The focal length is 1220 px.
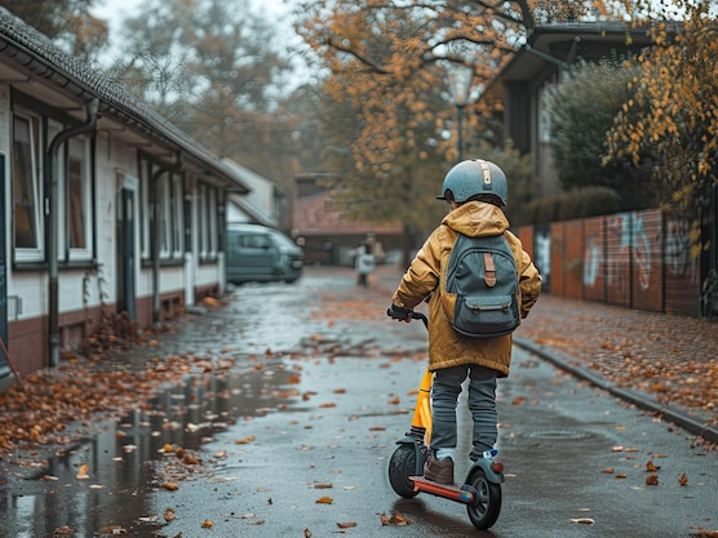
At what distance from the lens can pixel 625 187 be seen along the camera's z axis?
27999mm

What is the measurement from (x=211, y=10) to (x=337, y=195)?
28830 mm

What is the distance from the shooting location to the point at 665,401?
34.9ft

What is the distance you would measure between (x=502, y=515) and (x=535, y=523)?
0.82 feet

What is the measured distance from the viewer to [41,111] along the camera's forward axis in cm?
1428

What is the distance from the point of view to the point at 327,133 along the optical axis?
151ft

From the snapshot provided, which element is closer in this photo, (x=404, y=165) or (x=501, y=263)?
(x=501, y=263)

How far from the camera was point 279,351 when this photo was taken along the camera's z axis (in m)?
17.4

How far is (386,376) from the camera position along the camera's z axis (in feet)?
45.5

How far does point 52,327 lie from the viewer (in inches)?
563

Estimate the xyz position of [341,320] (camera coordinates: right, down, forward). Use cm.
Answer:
(-34, 101, 2386)

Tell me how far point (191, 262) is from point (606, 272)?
30.3 ft

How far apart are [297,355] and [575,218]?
14.6m

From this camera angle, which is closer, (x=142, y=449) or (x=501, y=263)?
(x=501, y=263)

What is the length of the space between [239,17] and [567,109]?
47851 mm

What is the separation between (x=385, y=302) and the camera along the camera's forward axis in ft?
100

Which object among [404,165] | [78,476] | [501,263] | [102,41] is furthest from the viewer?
[404,165]

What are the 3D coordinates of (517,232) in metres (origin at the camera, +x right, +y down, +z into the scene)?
(4.86, -1.11, 37.70)

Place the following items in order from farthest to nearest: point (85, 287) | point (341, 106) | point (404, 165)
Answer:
point (404, 165) > point (341, 106) > point (85, 287)

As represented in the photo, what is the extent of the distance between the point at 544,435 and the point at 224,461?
259 cm

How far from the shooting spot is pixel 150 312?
21853mm

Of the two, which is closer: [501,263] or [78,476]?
[501,263]

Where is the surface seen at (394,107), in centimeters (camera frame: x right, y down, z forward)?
(93, -424, 3214)
